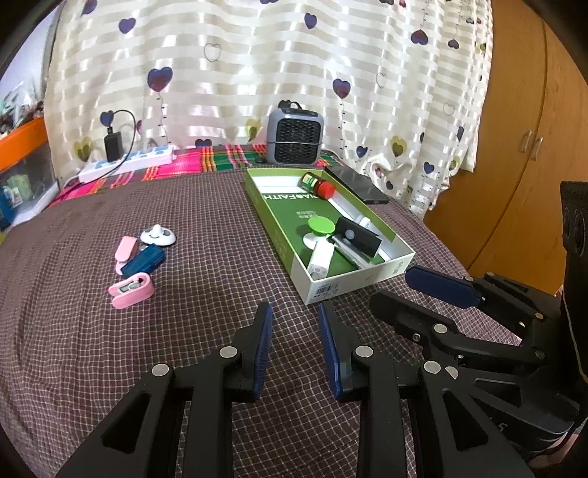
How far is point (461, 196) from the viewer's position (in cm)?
75.2

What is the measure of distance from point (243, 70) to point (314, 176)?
1.153 ft

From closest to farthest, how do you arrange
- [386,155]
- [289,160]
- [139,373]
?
[139,373] < [289,160] < [386,155]

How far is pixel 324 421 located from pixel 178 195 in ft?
1.18

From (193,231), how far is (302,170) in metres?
0.22

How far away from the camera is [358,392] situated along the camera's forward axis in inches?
2.50

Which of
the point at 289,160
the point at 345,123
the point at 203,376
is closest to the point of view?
the point at 203,376

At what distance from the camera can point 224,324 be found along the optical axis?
18.1 cm

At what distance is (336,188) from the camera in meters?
0.37

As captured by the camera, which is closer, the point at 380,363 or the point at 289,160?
the point at 380,363

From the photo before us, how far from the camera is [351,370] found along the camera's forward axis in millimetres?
70

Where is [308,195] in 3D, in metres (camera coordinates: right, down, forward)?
(0.027, -0.094, 0.379)

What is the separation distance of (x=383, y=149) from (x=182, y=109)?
2.105 feet

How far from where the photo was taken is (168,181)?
360mm

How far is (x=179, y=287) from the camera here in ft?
0.66

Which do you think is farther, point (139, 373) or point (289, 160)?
point (289, 160)

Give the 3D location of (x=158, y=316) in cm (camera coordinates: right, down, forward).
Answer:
(-12.3, 6.0, 17.5)

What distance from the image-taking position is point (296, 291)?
22.1cm

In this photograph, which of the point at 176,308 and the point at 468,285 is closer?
the point at 468,285

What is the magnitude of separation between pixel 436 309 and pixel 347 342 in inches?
8.16

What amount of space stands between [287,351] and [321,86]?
0.65 m

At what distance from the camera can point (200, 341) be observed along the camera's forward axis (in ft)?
0.54

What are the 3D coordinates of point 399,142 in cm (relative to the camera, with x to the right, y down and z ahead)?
(36.3, -36.6, 65.0)
